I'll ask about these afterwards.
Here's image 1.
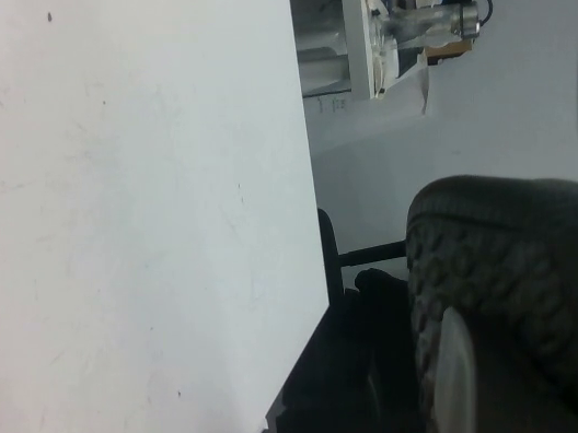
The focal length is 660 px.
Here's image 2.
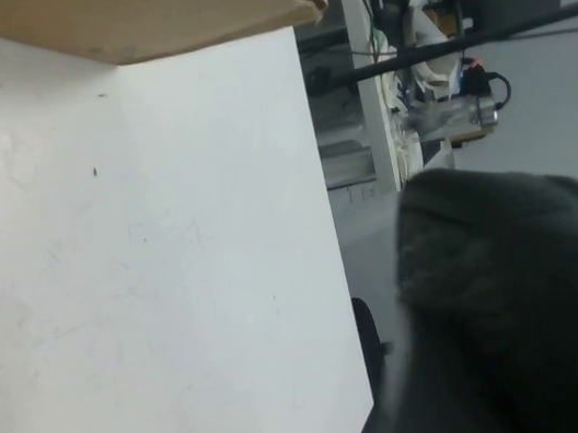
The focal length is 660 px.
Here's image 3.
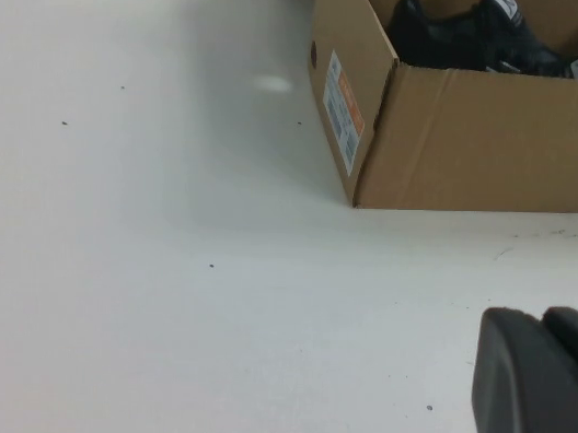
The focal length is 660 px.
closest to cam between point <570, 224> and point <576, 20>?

Point <570, 224>.

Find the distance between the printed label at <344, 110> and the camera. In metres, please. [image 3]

0.52m.

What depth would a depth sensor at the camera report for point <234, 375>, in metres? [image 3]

0.38m.

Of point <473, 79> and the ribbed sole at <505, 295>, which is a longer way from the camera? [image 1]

Point <473, 79>.

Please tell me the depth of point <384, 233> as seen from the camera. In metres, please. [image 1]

2.86m.

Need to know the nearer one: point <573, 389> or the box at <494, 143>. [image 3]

Point <573, 389>.

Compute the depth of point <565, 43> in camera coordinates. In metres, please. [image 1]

2.48m.

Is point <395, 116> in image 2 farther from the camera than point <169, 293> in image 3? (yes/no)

Yes.

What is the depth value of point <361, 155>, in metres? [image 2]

1.36m.

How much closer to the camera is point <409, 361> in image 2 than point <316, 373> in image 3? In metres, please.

0.30m.

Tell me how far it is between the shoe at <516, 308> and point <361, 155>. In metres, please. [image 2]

1.28m.

